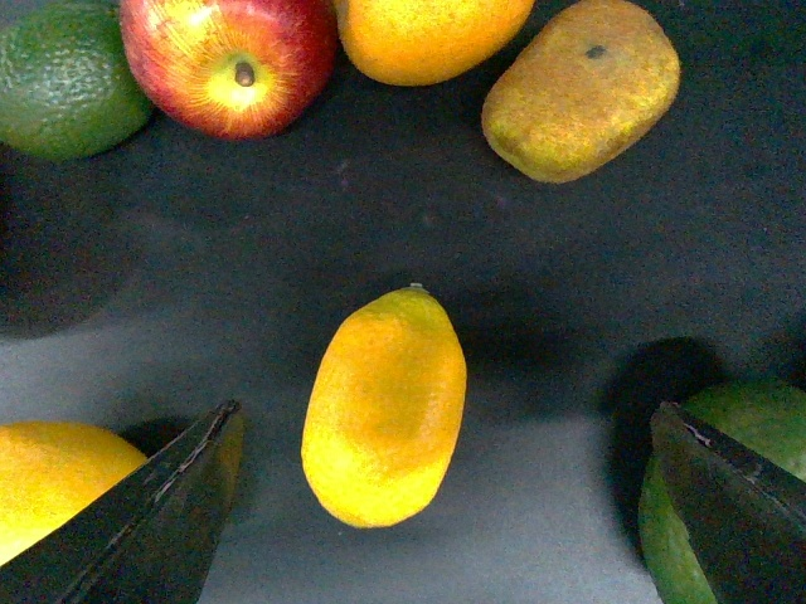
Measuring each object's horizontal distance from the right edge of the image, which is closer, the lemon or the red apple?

The lemon.

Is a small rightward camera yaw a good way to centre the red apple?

No.

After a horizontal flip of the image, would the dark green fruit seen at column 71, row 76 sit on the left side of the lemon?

No.

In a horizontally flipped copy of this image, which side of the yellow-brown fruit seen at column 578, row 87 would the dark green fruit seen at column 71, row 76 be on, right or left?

Right.

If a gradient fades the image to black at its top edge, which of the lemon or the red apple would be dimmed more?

The red apple.

